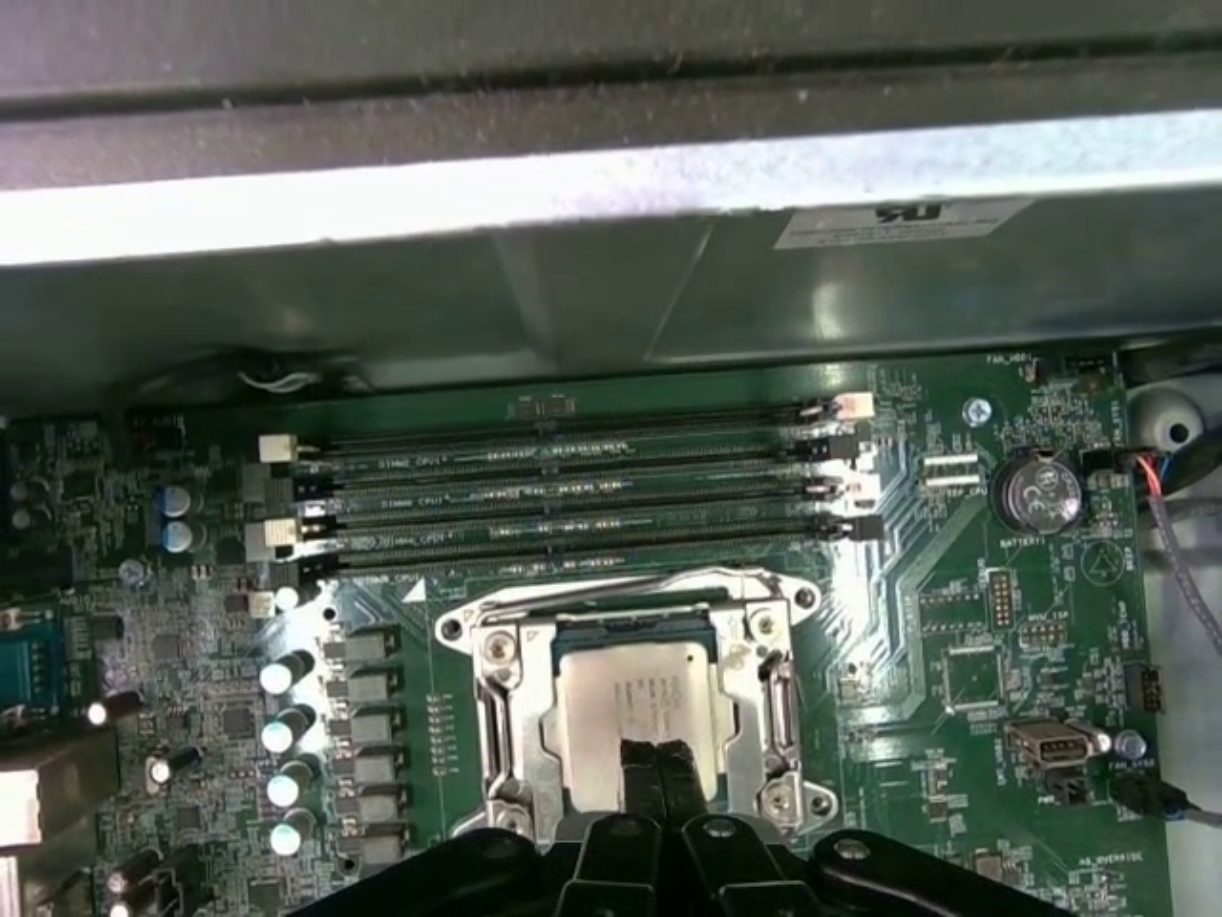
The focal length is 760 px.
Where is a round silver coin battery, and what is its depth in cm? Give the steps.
Pixel: (1043, 490)
Opposite edges: (993, 495), (1083, 495)
Size in pixels = 1083 − 993 = 90 px
Actual size ≈ 2.3 cm
Depth = focal length × actual size ÷ size in pixels = 760 × 2.3 ÷ 90 = 19.4 cm
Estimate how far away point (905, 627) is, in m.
0.20
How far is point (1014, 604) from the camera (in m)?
0.21
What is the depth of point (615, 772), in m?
0.19
